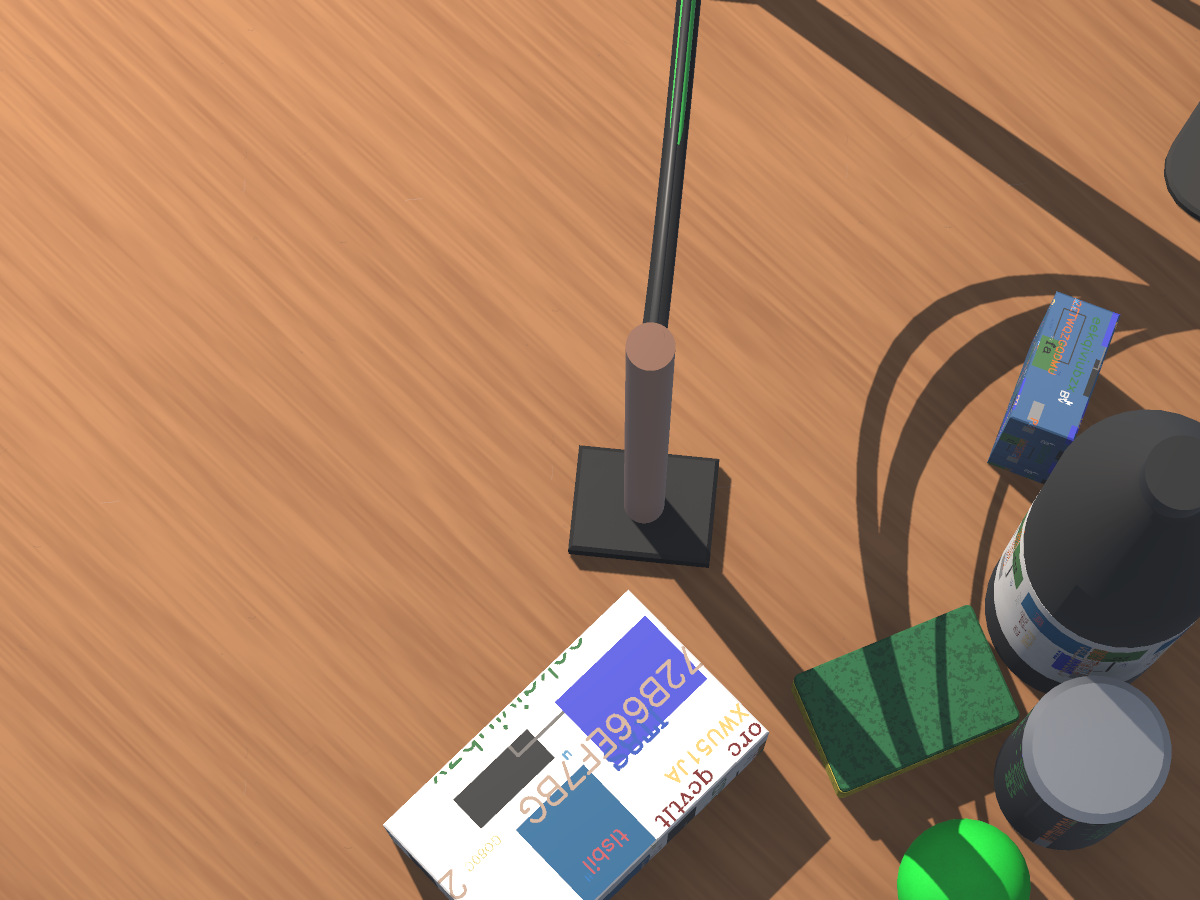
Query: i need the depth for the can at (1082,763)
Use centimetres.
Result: 147
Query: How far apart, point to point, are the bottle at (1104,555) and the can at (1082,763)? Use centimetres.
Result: 15
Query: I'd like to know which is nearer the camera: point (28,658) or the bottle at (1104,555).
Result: bottle at (1104,555)
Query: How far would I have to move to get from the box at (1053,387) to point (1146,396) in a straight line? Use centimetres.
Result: 12
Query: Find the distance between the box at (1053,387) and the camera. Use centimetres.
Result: 153
